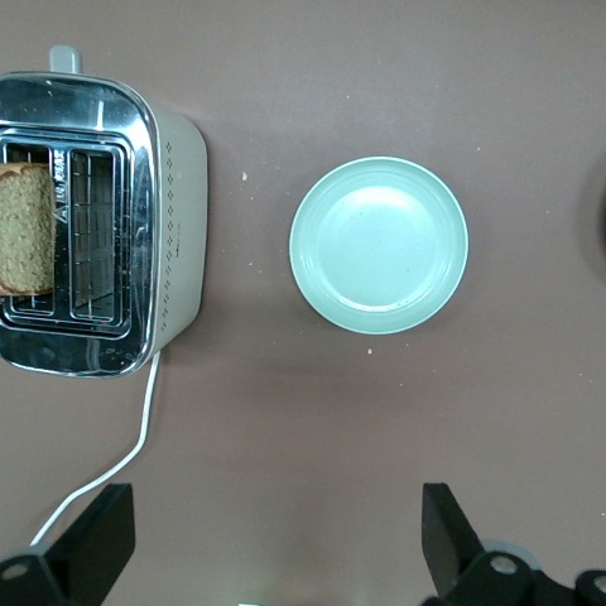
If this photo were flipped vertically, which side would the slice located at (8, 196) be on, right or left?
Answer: left
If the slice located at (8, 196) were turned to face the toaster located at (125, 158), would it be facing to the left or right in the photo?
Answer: right
